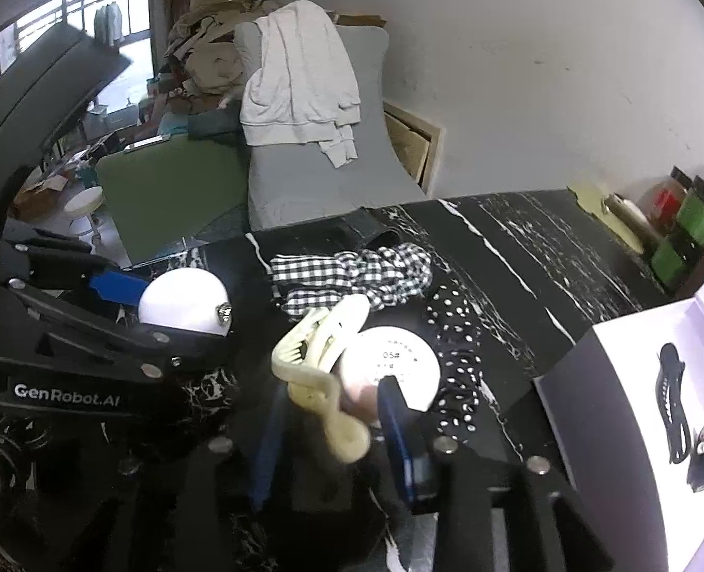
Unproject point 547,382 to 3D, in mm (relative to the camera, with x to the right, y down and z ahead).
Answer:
(118, 55, 158)

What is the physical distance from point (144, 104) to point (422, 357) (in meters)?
3.03

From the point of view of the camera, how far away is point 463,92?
0.68 m

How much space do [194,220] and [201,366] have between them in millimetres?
936

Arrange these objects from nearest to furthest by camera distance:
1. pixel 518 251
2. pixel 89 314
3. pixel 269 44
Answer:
pixel 89 314, pixel 518 251, pixel 269 44

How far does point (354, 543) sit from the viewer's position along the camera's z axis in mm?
104

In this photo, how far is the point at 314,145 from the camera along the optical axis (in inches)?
30.67

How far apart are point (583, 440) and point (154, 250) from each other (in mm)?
1136

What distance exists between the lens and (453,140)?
0.77m

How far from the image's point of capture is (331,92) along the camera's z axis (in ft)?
2.40

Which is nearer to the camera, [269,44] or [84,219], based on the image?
[269,44]

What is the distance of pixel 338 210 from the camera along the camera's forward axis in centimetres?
75.0

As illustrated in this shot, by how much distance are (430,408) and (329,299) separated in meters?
0.08

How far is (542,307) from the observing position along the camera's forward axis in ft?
0.70

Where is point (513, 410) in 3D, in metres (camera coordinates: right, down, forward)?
(0.094, 0.069, 0.155)

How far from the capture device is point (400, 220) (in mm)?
270

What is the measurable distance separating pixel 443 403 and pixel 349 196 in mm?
723

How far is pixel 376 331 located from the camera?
0.518ft

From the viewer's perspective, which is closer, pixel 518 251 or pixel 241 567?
pixel 241 567

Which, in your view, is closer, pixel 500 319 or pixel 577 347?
pixel 577 347

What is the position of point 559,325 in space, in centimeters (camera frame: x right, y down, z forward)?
(15.9, 2.8, 20.4)

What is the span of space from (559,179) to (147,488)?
718 mm

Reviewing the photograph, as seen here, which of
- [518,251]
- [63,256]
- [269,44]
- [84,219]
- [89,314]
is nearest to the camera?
[89,314]
